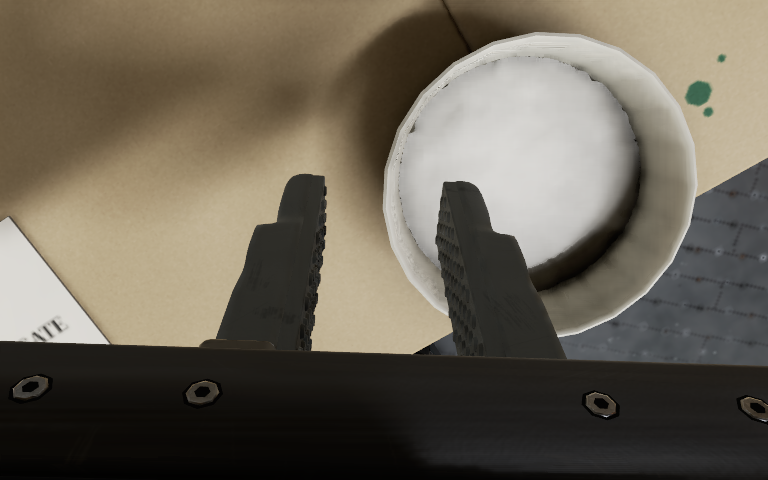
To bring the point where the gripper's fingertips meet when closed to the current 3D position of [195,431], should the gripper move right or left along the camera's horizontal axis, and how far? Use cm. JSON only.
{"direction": "left", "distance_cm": 2.1}

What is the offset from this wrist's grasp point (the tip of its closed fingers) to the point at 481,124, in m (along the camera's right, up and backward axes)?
(0.043, 0.041, -0.083)

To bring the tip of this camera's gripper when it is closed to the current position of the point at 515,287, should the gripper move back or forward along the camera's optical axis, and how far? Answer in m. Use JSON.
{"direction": "back", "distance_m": 0.048}

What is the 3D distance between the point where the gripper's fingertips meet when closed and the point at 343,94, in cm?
12.0

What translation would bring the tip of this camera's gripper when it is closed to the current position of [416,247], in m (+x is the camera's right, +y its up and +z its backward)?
(0.015, -0.013, -0.095)

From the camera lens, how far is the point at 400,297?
0.29 m

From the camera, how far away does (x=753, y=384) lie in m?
0.08

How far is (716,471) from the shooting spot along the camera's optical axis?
64 millimetres

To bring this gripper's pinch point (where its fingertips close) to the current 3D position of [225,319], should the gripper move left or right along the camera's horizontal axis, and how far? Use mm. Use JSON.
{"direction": "left", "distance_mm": 28}

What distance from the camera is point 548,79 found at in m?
0.24

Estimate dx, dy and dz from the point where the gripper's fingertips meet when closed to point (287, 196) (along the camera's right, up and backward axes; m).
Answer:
(-0.024, 0.002, 0.019)

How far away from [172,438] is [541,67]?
0.22 meters

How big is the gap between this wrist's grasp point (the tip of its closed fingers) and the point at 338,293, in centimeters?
13.5

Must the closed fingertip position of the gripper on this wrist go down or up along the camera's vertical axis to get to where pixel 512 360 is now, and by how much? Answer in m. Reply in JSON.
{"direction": "down", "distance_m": 0.026}

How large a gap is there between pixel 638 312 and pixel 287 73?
1.13 m

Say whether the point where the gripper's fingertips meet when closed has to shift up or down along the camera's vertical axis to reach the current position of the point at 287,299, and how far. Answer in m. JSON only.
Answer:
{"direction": "down", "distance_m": 0.021}

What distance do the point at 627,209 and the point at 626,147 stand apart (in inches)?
1.10

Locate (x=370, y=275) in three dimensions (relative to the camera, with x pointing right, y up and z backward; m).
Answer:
(-0.007, -0.018, -0.289)

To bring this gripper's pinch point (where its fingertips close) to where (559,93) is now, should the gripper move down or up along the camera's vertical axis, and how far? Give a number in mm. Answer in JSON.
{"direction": "up", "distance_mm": 54}

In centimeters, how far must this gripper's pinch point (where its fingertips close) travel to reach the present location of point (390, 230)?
5.7
